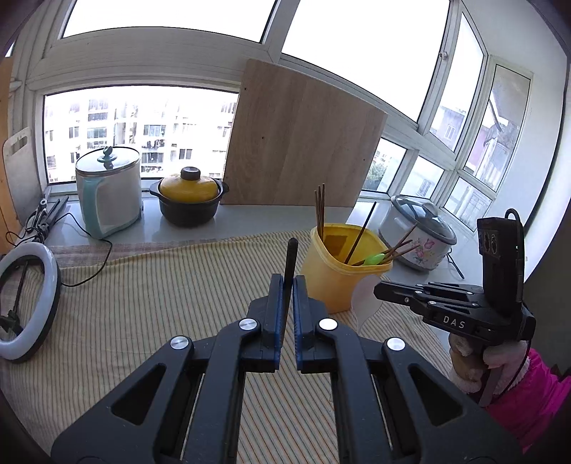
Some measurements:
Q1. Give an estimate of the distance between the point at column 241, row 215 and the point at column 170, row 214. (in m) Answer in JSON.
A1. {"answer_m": 0.204}

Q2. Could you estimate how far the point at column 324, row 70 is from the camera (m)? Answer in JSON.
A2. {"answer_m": 0.587}

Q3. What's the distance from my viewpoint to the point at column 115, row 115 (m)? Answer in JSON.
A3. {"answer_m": 0.409}

